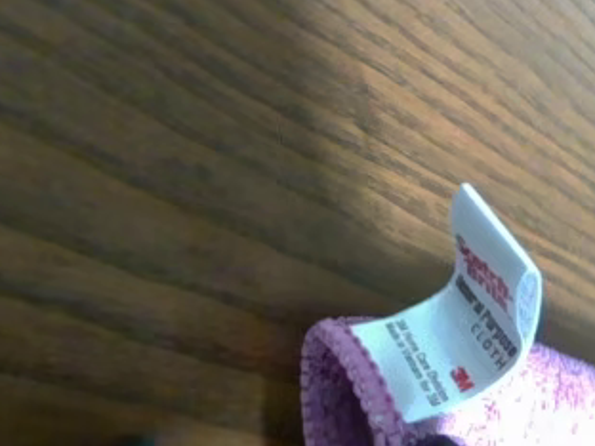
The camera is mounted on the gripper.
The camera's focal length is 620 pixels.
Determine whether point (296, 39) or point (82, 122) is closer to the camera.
point (82, 122)
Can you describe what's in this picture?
A purple cloth with a printed white label lies on a brown wood-grain surface.
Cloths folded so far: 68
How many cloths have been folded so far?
So far, 68 cloths have been folded.
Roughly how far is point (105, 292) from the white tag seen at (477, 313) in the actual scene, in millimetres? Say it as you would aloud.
sixty-one millimetres
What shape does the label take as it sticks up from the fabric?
It is a strip that curves upward and folds over at the top.
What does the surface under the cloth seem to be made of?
Wood or a wood-look material
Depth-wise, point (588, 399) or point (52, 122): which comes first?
point (52, 122)
